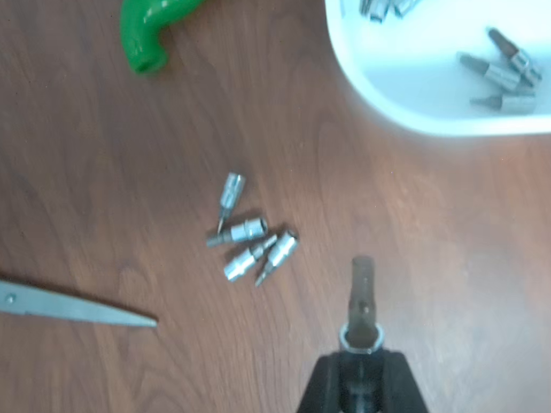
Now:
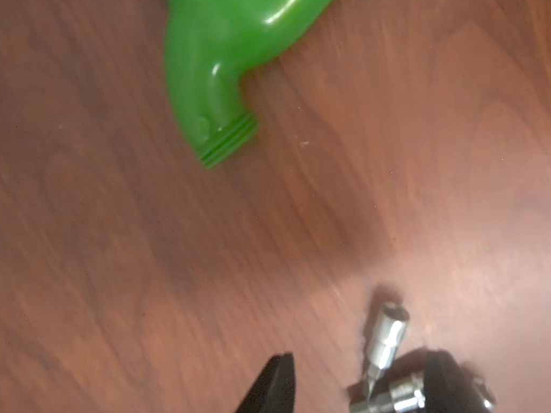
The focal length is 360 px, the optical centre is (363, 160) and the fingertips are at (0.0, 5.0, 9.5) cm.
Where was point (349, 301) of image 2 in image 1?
[214, 170]
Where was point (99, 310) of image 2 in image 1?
[67, 164]
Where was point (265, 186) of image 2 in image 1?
[171, 95]
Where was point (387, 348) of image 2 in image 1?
[231, 193]
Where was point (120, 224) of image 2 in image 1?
[88, 112]
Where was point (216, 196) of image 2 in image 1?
[143, 100]
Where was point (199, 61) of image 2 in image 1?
[136, 17]
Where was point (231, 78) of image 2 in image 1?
[152, 28]
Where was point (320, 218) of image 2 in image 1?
[201, 117]
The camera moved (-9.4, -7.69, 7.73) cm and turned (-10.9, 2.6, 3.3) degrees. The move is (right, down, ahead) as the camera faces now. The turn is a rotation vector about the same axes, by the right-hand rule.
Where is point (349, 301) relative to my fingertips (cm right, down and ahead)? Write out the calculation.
Match in image 1: (214, 170)
Lens distortion: small
Without the rotation = (214, 170) rotated by (10.9, -2.6, -3.3) degrees = (192, 110)
Parallax in y = 110 - 301 = -191 px
Pixels from centre = 110 - 160 = -50 px
Depth = (focal length × move down - pixels from centre × move ahead) / parallax = (360 × (-7.69) - (-50) × 7.73) / (-191) = (-2768.4 - (-386.5)) / (-191) = -2381.9 / (-191) = 12.5 cm
Right of the camera ≈ -0.5 cm
Down from the camera ≈ 4.6 cm
Offset = (right, down, depth) - fingertips = (-0.5, 4.6, 12.5) - (0.0, 5.0, 9.5) = (-0.5, -0.4, 3.0) cm
Would closing now pinch that exact spot? no
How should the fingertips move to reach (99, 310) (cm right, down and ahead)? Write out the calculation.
Match in image 1: (67, 164)
Lens distortion: small
Without the rotation = (67, 164) rotated by (10.9, -2.6, -3.3) degrees = (34, 112)
Parallax in y = 112 - 310 = -198 px
Pixels from centre = 112 - 160 = -48 px
Depth = (focal length × move down - pixels from centre × move ahead) / parallax = (360 × (-7.69) - (-48) × 7.73) / (-198) = (-2768.4 - (-371.04)) / (-198) = -2397.36 / (-198) = 12.1 cm
Right of the camera ≈ -8.9 cm
Down from the camera ≈ 4.7 cm
Offset = (right, down, depth) - fingertips = (-8.9, 4.7, 12.1) - (0.0, 5.0, 9.5) = (-8.9, -0.3, 2.6) cm
Would closing now pinch that exact spot? no
